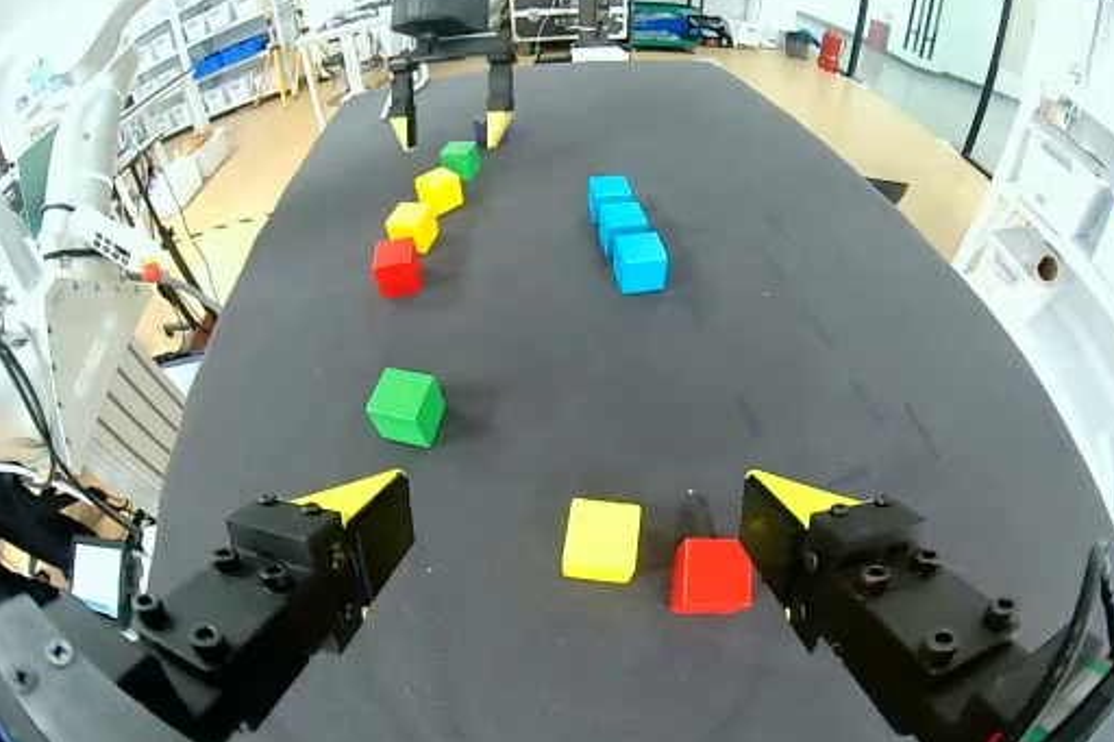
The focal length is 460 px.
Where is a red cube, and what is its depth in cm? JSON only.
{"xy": [712, 584], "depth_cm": 16.0}
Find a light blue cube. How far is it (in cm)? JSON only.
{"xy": [638, 255], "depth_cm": 30.3}
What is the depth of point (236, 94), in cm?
297.4
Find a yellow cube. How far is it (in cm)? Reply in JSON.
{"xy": [605, 529], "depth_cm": 17.7}
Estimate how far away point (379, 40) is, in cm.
316.7
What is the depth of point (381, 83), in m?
2.926
